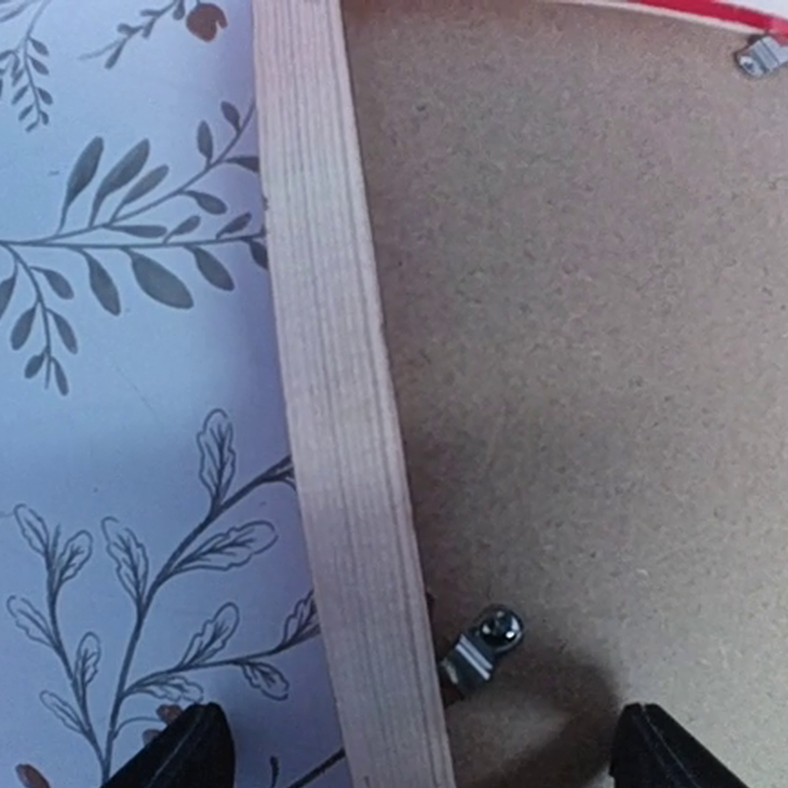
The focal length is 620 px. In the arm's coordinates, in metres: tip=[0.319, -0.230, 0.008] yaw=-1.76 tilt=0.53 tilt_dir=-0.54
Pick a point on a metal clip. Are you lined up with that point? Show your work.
Metal clip: at (492, 636)
Where the gripper would land: (423, 740)
Error right in the picture ≈ 0.013 m
Error up in the picture ≈ 0.017 m
Picture right, in the arm's axes = (cos(yaw), sin(yaw)) = (cos(-1.76), sin(-1.76)) = (-0.188, -0.982)
Picture up, in the arm's axes = (-sin(yaw), cos(yaw)) = (0.982, -0.188)
Move = error right × picture right + error up × picture up = 0.013 × (-0.188, -0.982) + 0.017 × (0.982, -0.188) = (0.014, -0.016) m
Goal = tip + move = (0.319, -0.230) + (0.014, -0.016) = (0.333, -0.246) m
Distance to move = √(0.014² + (-0.016)²) = 0.021 m
Lined up (within 0.02 m)? 0.021 ≥ 0.02, so no
